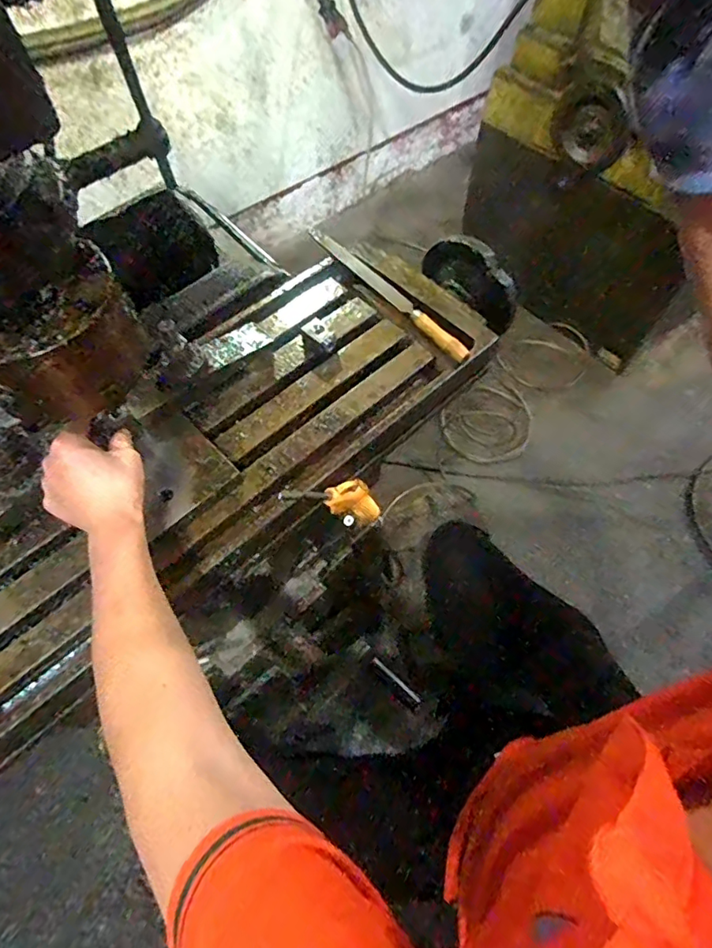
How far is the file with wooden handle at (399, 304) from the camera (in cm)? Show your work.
Endpoints: (311, 230), (466, 359)
Real size ≈ 24.5 cm
Apparent size = √((466 - 311)² + (359 - 230)²) = 202 px
Focal length ≈ 520 px
Distance from the camera = focal length × real size / apparent size = 520 × 24.5 / 202 = 63.1 cm
